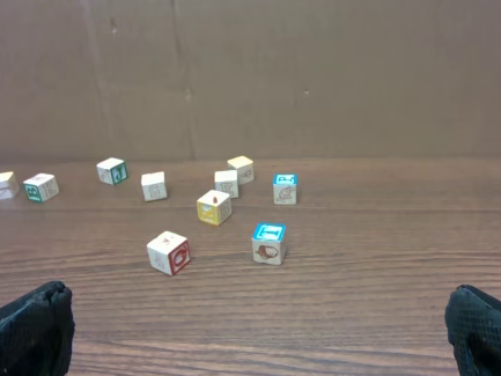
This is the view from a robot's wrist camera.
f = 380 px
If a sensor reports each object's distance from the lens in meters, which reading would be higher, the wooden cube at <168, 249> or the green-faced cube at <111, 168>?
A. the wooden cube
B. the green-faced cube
B. the green-faced cube
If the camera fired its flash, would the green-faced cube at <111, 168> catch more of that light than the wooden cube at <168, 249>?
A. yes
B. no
B. no
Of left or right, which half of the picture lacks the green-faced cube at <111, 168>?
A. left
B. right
B. right
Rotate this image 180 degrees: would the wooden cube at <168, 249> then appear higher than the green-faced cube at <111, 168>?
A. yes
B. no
A. yes
